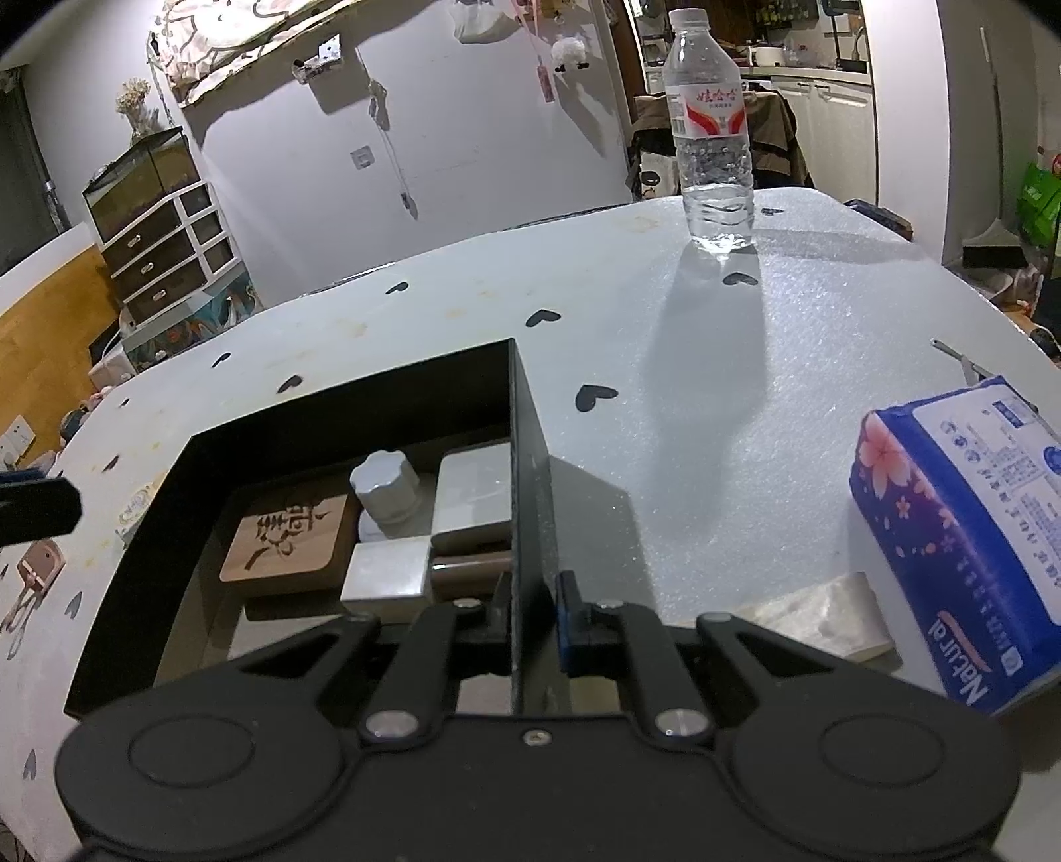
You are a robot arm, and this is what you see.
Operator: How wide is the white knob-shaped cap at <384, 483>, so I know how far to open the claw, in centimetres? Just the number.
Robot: 2.7
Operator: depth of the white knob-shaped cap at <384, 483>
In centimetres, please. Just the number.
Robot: 20.2
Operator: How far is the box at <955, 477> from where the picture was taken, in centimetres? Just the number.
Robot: 11.7
